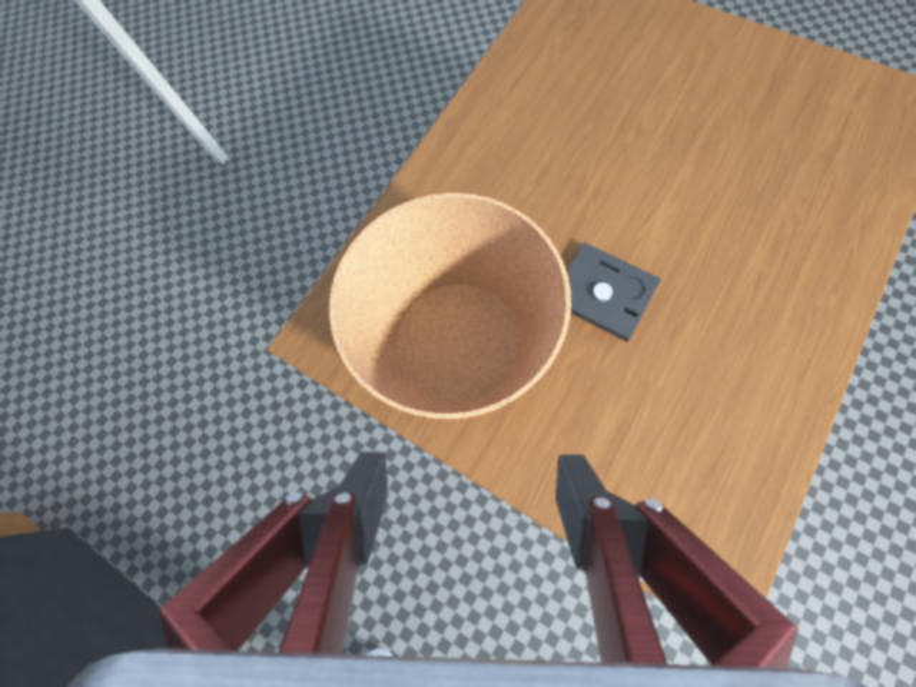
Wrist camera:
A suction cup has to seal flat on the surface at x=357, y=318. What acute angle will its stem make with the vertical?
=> 79°
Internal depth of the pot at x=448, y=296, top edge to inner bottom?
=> 5.7 in
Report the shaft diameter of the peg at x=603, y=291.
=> 0.9 in
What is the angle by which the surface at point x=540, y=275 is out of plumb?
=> 11°
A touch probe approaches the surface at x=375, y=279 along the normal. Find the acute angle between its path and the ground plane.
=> 12°
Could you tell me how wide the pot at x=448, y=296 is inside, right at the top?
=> 8.7 in
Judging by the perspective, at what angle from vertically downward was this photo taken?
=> 17°
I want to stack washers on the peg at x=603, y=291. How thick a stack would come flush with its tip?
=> 0.3 in
